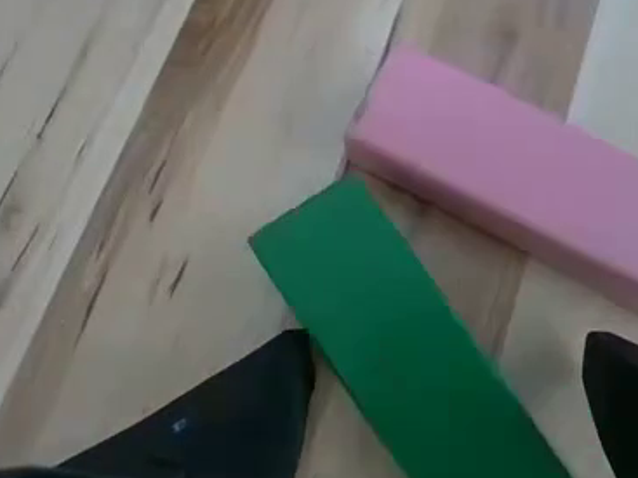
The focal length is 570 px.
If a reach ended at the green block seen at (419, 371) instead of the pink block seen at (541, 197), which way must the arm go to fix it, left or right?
right

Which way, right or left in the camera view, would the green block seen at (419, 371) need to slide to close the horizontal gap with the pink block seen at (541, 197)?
right

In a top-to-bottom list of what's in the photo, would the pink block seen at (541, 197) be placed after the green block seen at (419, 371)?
no

